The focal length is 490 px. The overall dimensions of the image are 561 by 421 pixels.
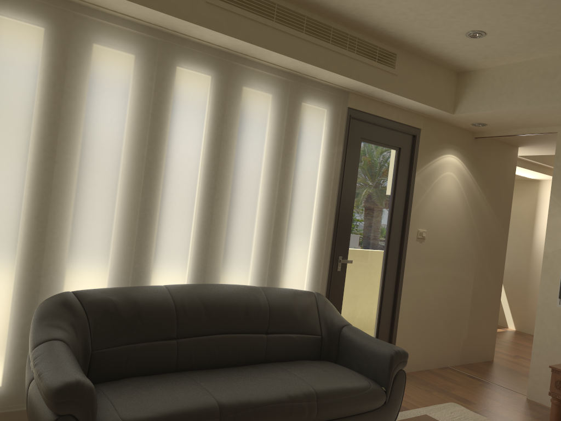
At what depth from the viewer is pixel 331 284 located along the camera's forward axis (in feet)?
14.1

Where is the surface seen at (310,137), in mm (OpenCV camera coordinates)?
(253, -604, 4041)

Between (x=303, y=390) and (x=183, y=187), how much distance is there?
1569 mm

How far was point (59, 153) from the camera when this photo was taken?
295 centimetres

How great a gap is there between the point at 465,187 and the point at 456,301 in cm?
126

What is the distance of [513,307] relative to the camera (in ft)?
26.5

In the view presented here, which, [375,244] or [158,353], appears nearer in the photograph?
[158,353]

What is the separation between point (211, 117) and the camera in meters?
3.51

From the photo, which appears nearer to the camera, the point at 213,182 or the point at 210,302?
the point at 210,302

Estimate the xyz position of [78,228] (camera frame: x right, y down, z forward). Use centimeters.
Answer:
(-127, 11, 304)

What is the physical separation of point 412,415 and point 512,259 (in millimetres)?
5268

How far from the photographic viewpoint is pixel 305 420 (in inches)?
112

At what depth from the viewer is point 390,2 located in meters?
3.35

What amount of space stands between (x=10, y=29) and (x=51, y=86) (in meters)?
0.36

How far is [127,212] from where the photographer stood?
3.21 meters

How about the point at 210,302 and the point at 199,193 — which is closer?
the point at 210,302

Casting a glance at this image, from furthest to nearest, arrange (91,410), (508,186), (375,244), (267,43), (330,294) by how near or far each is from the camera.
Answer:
(508,186), (375,244), (330,294), (267,43), (91,410)

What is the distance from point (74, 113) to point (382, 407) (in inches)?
108

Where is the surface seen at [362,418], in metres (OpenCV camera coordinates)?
(0.53, 1.34, 3.13)

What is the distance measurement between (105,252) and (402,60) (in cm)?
290

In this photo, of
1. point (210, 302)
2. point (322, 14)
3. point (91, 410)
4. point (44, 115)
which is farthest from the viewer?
point (322, 14)

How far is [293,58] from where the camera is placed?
3.55 m

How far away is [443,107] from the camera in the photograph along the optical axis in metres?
4.56
